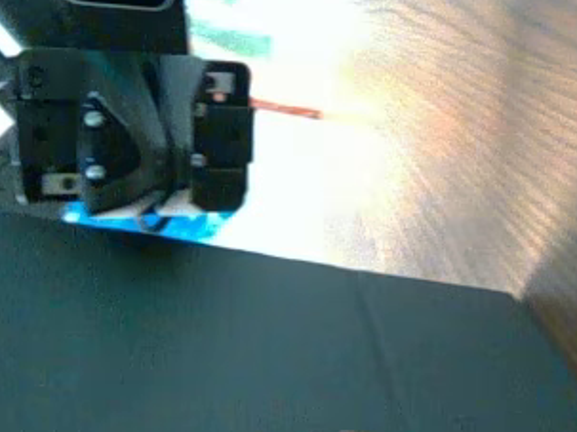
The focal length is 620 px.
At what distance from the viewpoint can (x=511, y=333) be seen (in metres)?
0.25

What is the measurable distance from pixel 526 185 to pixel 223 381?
0.597 ft

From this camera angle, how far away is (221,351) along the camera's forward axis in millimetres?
197

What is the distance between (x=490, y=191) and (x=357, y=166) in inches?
12.58

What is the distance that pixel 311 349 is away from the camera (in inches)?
8.21

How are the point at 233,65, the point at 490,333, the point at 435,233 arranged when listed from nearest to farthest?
the point at 490,333 → the point at 233,65 → the point at 435,233

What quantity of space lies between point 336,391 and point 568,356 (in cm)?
10.6

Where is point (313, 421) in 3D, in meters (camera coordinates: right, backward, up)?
(0.007, -0.175, -0.059)

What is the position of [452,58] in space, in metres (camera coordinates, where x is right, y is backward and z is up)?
(0.110, -0.415, 0.105)

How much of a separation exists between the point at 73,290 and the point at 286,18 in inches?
40.92

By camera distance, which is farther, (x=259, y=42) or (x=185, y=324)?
(x=259, y=42)

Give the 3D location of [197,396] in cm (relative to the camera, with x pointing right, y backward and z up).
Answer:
(-2.6, -17.4, -5.2)

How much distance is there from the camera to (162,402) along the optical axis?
0.17 m

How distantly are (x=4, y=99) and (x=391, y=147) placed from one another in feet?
1.09

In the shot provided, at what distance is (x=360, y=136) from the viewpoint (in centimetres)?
64.3

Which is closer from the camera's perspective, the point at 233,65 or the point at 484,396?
the point at 484,396

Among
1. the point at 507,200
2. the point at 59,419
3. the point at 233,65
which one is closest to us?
the point at 59,419

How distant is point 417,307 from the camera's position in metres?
0.25

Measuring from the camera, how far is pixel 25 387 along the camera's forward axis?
16.3 centimetres

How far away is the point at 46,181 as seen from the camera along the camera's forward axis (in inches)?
10.67

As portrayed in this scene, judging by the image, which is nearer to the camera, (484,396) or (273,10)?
(484,396)

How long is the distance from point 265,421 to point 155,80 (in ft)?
0.49

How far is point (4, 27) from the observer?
31.2 cm
